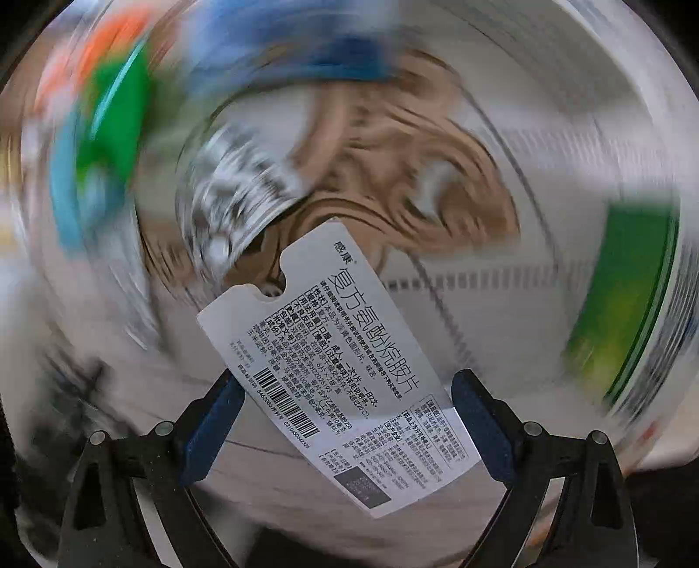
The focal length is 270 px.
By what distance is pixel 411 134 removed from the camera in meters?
0.11

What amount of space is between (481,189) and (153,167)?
0.22 metres

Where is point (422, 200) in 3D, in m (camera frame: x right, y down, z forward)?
(0.035, -0.045, 0.116)

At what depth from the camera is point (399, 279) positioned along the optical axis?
130 mm

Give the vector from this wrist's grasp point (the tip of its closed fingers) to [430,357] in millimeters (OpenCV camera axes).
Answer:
(44, -4, 9)

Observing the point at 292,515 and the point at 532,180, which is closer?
the point at 532,180

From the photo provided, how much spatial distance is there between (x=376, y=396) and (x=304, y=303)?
47 mm

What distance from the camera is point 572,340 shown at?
11.3 centimetres

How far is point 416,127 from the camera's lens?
106mm

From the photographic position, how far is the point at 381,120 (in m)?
0.11

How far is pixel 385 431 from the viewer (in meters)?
0.11

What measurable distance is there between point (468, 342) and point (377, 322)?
0.06 metres

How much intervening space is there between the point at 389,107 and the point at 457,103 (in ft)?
0.11

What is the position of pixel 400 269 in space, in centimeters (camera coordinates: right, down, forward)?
(2.6, -1.4, 12.9)

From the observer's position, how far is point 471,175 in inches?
4.18

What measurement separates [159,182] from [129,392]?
0.29 meters

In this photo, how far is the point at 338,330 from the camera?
0.10 metres

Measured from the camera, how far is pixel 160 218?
0.16 m

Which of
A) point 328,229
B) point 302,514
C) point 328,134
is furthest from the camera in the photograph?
point 302,514

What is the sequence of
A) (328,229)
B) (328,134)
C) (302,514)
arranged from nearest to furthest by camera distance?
1. (328,229)
2. (328,134)
3. (302,514)

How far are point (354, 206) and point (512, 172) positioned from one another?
8.0cm

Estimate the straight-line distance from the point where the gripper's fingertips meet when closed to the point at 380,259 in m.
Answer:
0.06

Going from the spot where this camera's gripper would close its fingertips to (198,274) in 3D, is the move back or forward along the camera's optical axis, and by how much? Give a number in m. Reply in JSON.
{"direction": "forward", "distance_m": 0.033}

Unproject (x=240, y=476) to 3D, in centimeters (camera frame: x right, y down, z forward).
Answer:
(-12.1, 20.4, 24.0)

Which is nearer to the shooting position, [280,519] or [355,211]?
[355,211]

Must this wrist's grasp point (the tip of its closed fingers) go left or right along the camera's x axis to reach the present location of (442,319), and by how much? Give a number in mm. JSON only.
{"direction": "right", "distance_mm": 47}
